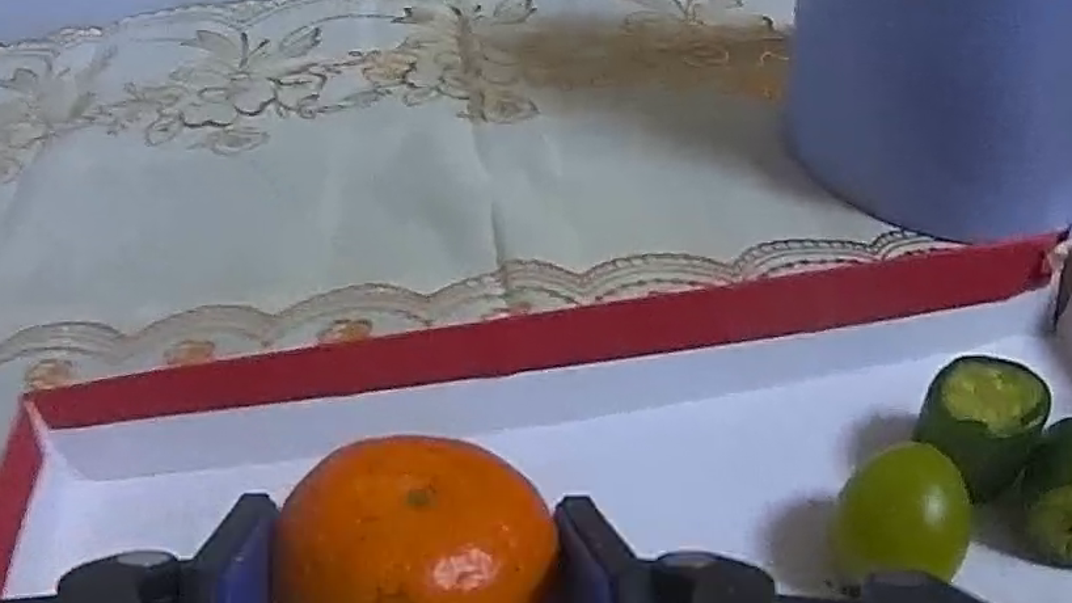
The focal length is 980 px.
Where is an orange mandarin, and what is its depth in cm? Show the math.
Location: (417, 552)
Edges: (277, 557), (555, 583)
Size in the image = √((555 - 277)² + (583 - 557)²) = 279 px
Real size ≈ 3.9 cm
Depth = focal length × real size / size in the image = 980 × 3.9 / 279 = 13.7 cm
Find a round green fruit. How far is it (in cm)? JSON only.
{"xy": [902, 513], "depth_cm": 19.3}
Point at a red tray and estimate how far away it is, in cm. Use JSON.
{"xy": [515, 349], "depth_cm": 25.8}
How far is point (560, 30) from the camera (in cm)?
48.8
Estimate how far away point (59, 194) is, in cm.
41.1
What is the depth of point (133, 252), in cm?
37.0
